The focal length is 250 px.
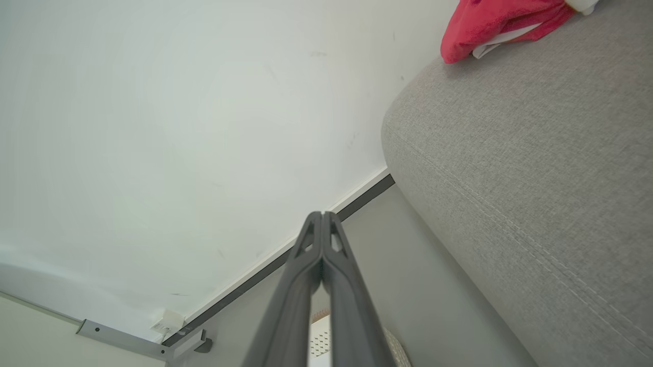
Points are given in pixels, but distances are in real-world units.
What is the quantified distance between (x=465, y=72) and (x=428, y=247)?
407 mm

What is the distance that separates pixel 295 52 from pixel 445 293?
61.3 cm

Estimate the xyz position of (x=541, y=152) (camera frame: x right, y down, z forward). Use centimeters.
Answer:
(16.5, -3.9, 18.3)

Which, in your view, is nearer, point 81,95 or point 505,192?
point 505,192

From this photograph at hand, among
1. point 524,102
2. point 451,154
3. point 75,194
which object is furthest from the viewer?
point 75,194

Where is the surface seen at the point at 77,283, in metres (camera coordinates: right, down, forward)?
(-0.855, 0.281, 0.815)

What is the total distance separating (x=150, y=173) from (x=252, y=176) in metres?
0.26

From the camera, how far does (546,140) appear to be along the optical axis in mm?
183

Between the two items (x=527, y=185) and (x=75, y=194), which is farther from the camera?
(x=75, y=194)

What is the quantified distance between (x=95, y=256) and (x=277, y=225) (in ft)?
1.93

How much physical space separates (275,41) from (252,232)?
54.9 centimetres

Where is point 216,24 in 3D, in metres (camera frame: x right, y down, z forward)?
(-0.224, -0.369, 0.501)

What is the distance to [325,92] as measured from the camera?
0.61 meters

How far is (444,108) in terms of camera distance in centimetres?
29.0

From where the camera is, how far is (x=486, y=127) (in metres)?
0.23

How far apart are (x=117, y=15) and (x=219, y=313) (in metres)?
0.97

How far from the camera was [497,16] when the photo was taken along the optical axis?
0.728 ft

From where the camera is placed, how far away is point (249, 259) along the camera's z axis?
0.88m

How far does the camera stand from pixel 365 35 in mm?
557

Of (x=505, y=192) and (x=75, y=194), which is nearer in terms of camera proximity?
(x=505, y=192)

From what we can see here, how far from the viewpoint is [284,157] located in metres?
0.69

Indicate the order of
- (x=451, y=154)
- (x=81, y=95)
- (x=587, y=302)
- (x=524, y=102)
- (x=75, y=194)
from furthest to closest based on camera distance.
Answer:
1. (x=75, y=194)
2. (x=81, y=95)
3. (x=451, y=154)
4. (x=524, y=102)
5. (x=587, y=302)

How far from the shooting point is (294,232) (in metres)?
0.85
